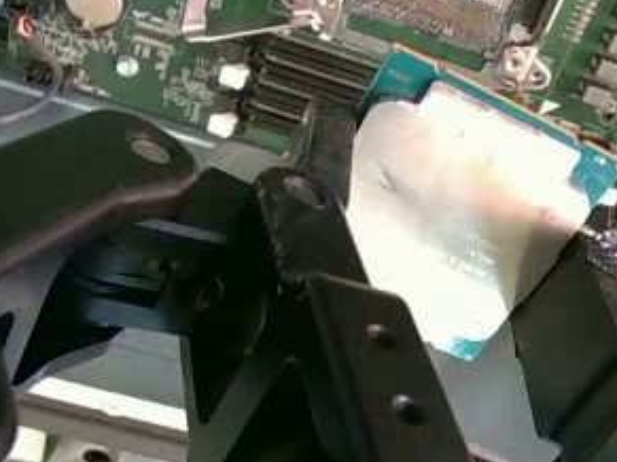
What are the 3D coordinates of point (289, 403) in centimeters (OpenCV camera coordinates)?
(-0.2, 1.9, 9.0)

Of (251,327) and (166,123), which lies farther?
(166,123)

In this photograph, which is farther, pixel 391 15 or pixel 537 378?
pixel 391 15

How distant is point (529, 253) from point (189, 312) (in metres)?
0.06

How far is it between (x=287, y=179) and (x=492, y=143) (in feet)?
0.12

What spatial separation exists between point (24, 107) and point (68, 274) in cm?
23.2

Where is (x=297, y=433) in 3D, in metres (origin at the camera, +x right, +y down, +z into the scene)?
(-0.001, 0.020, 0.085)

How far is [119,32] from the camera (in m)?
0.32

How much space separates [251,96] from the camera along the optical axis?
12.49 inches

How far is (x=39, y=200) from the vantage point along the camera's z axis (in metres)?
0.09

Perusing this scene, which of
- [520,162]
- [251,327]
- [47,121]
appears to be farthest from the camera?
[47,121]

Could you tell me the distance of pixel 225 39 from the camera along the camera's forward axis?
1.017 ft

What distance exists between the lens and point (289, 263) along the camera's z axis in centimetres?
10.0

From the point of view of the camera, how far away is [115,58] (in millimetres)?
322

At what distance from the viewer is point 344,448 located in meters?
0.07

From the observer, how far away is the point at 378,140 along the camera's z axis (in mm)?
134

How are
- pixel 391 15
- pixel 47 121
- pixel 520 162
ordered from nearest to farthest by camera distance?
pixel 520 162 < pixel 391 15 < pixel 47 121

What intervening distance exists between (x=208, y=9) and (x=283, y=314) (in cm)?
23.2

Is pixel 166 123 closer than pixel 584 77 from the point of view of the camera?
No

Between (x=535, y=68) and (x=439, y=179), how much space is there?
0.18m

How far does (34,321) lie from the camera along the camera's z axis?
0.09 m

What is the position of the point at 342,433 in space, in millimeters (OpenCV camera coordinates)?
(3, 18, 76)

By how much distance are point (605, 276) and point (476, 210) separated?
2.4 cm
